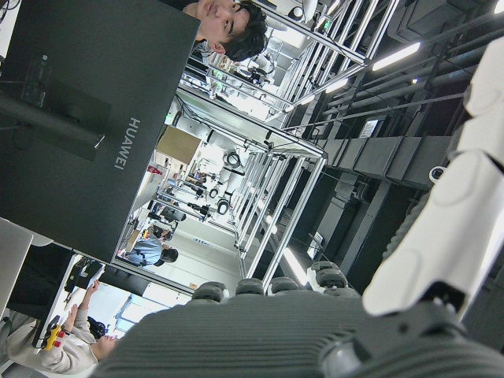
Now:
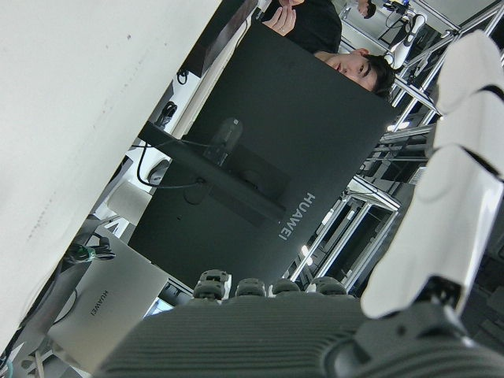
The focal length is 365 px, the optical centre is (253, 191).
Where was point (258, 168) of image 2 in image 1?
[78, 102]
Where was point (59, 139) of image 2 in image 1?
out of view
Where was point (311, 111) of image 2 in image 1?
[115, 34]
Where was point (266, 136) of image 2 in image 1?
[78, 67]
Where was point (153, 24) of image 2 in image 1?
out of view
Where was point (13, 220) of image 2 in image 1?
out of view
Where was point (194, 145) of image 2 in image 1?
[9, 86]
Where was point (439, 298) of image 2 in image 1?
on the gripper
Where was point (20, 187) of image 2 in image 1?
out of view
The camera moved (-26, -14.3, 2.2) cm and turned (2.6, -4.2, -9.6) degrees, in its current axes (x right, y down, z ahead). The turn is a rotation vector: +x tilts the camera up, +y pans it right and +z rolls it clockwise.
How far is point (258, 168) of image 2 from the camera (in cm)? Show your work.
Match in image 1: (78, 102)
Lens distortion: small
With the camera's turn undone = (78, 102) rotated by (-2.6, 4.2, 9.6) degrees = (126, 97)
Shift in x = 126 - 258 = -132 px
Pixels from centre = 126 - 253 = -127 px
Depth = (focal length * move right - pixels from centre * move ahead) / shift = (365 * (-26) - (-127) * 2.2) / (-132) = (-9490 - (-279.4)) / (-132) = -9210.6 / (-132) = 69.8 cm
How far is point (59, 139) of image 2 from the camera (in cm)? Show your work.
Match in image 1: out of view, so can't triangulate
Depth: about 33.6 cm
